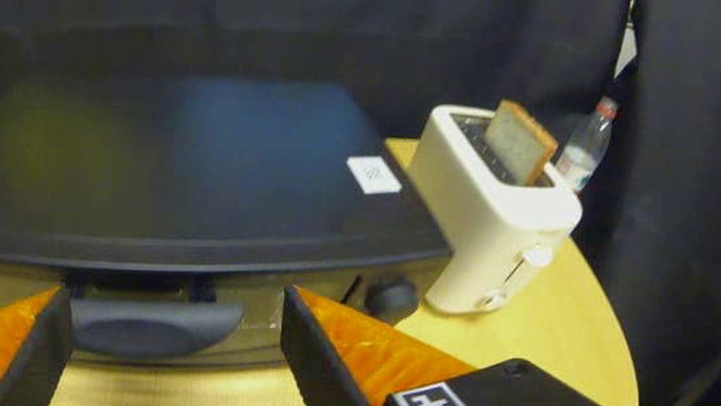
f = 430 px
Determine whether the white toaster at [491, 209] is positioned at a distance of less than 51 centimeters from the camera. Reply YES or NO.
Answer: YES
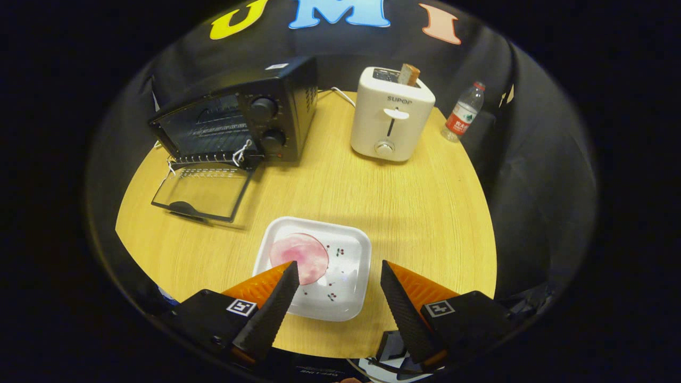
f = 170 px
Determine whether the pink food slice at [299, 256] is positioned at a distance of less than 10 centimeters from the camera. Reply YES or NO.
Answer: NO
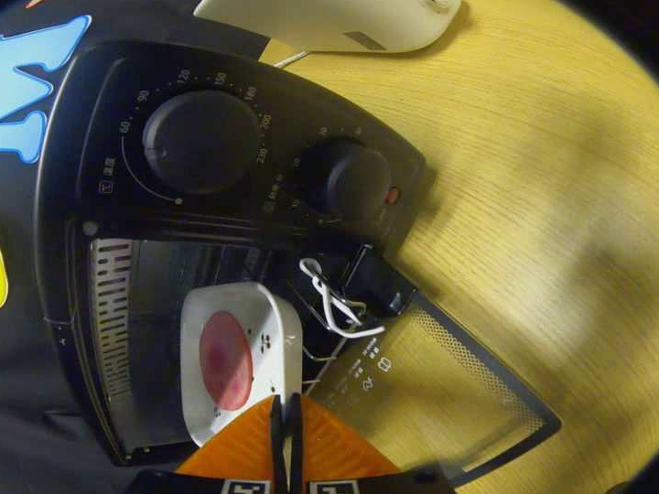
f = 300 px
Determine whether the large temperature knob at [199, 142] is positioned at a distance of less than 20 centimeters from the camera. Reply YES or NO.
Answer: YES
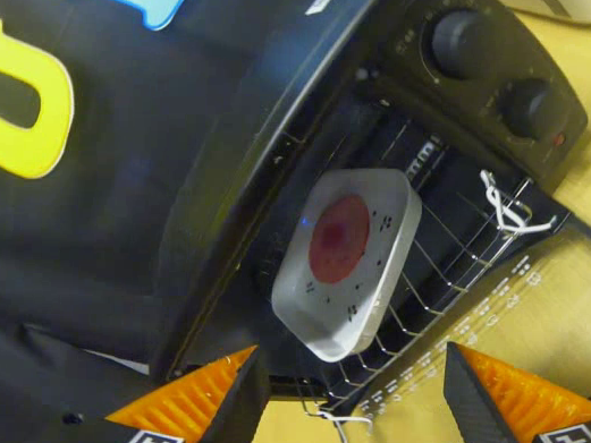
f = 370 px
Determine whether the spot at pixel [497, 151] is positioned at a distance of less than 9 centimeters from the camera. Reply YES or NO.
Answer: NO
